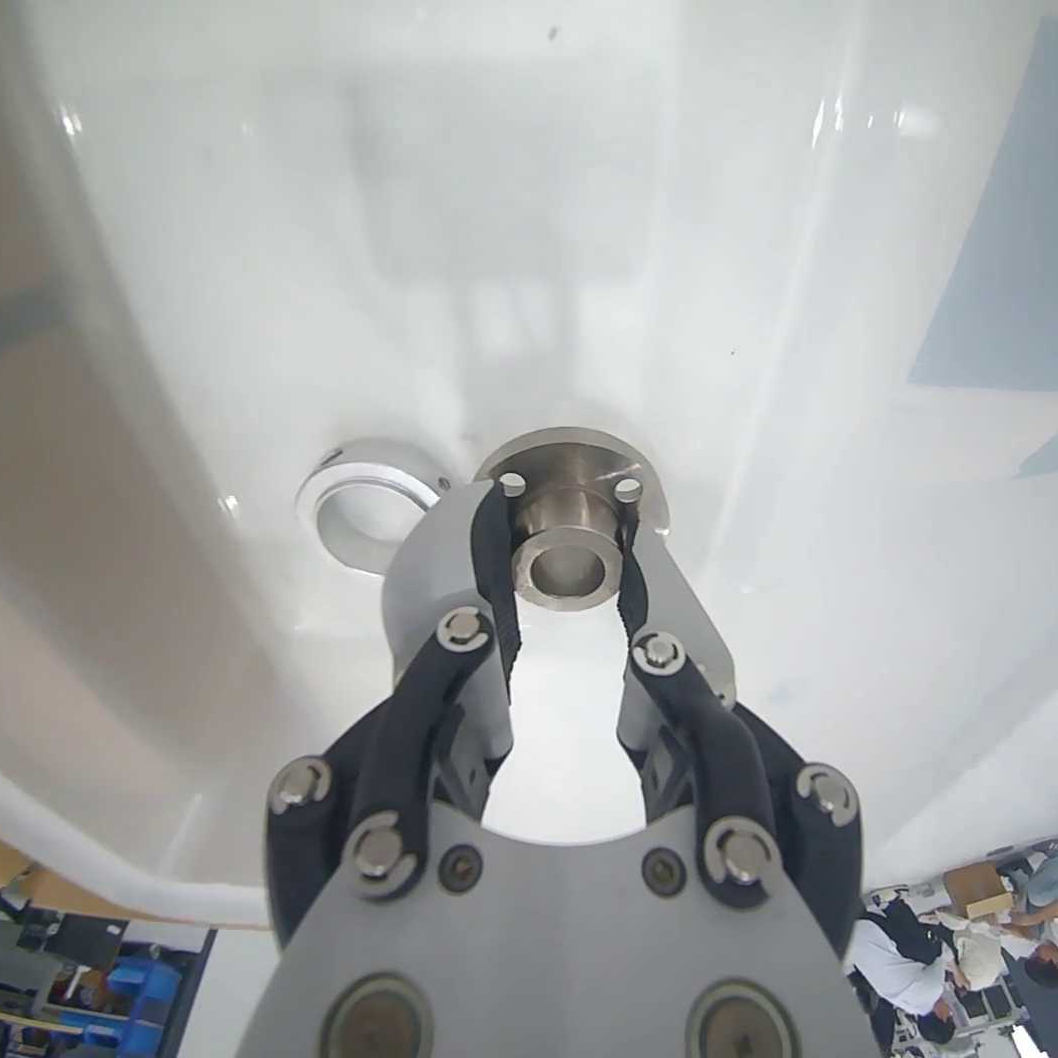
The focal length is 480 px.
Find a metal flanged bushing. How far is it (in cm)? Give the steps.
Location: (567, 479)
Endpoints: (551, 429), (609, 598)
Size in pixels = √((609 - 551)² + (598 - 429)²) = 179 px
Physical size ≈ 4.8 cm
Distance = focal length × physical size / size in pixels = 480 × 4.8 / 179 = 12.9 cm
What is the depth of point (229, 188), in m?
0.104
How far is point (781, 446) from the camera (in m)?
0.152
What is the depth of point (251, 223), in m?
0.109
